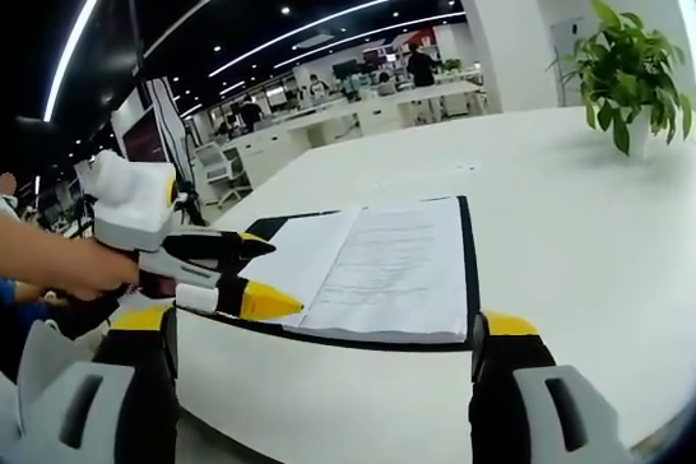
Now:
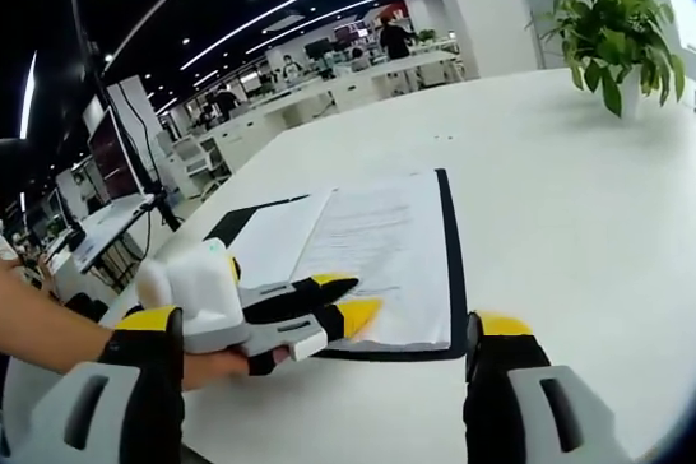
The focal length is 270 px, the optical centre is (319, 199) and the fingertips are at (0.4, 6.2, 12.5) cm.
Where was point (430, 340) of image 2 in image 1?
[453, 331]
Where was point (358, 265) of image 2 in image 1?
[387, 271]
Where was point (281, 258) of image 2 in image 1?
[316, 261]
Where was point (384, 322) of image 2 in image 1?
[411, 316]
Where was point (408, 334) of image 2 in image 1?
[433, 326]
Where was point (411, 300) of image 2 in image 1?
[433, 300]
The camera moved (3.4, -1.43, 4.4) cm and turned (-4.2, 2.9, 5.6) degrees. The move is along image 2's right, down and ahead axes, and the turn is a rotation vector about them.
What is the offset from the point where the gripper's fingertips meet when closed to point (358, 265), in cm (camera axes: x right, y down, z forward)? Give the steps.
Match in image 1: (387, 271)
Lens distortion: too large to triangulate
Depth by eye ≈ 29.1 cm
Right of the camera ≈ 4.4 cm
Down from the camera ≈ 7.4 cm
From the fingertips = (right, down, depth) − fingertips = (4.4, 7.4, 29.1) − (0.4, 6.2, 12.5) = (4.0, 1.2, 16.6) cm
Between the fingers? no
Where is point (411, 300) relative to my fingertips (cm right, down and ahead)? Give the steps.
Match in image 1: (433, 300)
Lens distortion: too large to triangulate
Depth by eye ≈ 22.3 cm
Right of the camera ≈ 8.3 cm
Down from the camera ≈ 9.1 cm
From the fingertips = (right, down, depth) − fingertips = (8.3, 9.1, 22.3) − (0.4, 6.2, 12.5) = (7.9, 2.9, 9.8) cm
Between the fingers? no
